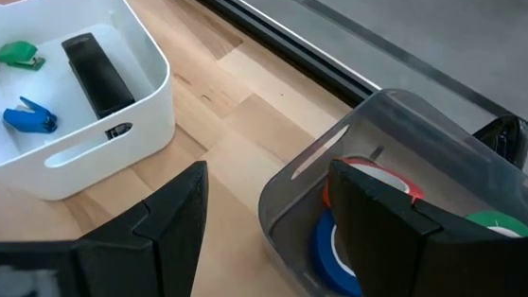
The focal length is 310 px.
Input: If someone pokes the left side of the tape at pixel (329,258) from the camera's perspective, does it slide farther or closer with respect to the small blue staple remover at pixel (31,120)?
Output: Farther.
Input: Laying a cloth over one half of the frame, right or left, which half leaves the part of the white bin at pixel (44,163) uncovered?
Output: Right.
Input: Were the photo reflected across its horizontal midline, where would the white bin at pixel (44,163) end up, right or left?
Output: Left.
Input: Should I advise someone starting from the small blue staple remover at pixel (31,120) to search to the left in the image for the tape at pixel (329,258)?
Output: No.
